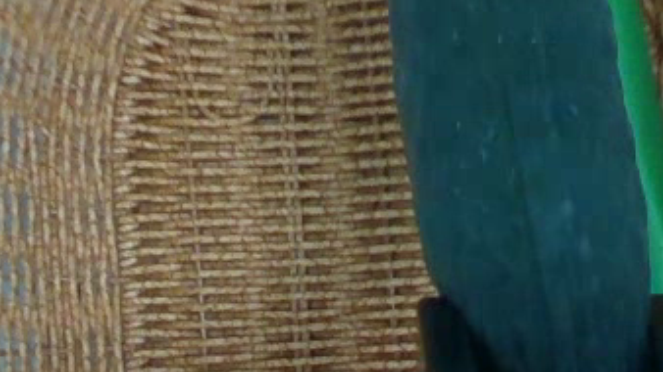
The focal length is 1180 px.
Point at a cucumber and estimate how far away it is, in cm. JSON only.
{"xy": [512, 114], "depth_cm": 17.7}
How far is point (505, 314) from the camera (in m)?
0.176
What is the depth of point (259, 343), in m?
0.348
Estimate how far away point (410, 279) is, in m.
0.337
